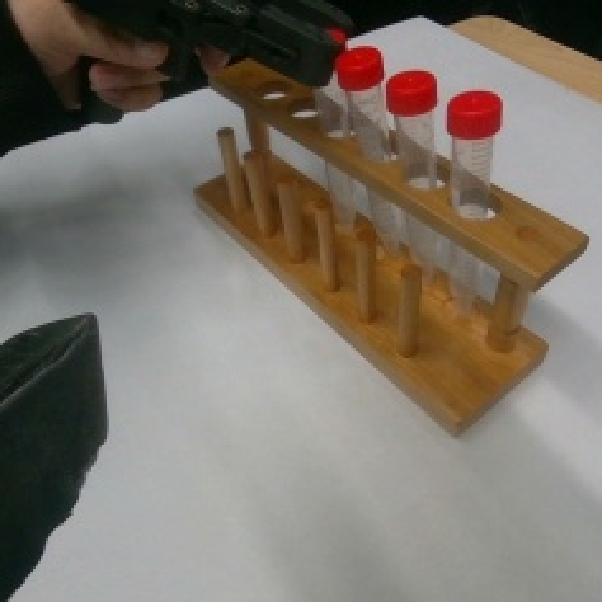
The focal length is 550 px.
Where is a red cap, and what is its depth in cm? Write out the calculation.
Location: (476, 107)
Opposite edges: (448, 115), (501, 115)
Size in pixels = 501 - 448 = 53 px
Physical size: about 1.9 cm
Distance from the camera = focal length * physical size / size in pixels = 550 * 1.9 / 53 = 19.7 cm
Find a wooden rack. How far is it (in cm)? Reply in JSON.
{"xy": [453, 356], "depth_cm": 27.2}
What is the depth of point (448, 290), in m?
0.29
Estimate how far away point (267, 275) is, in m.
0.34
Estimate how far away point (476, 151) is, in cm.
21.6
